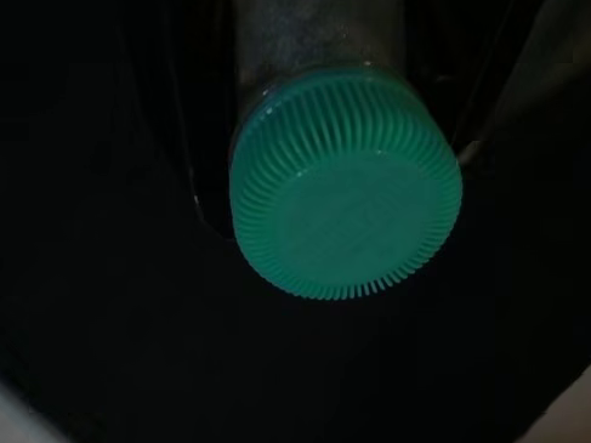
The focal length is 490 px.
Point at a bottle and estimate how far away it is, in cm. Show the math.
Pixel: (346, 181)
Edge pixels: (233, 142), (445, 142)
Size in the image = 445 - 233 = 212 px
Real size: about 3.0 cm
Distance = focal length * real size / size in the image = 490 * 3.0 / 212 = 6.9 cm
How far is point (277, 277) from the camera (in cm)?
7.8
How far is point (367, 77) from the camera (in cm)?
6.4
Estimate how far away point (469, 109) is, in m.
0.078
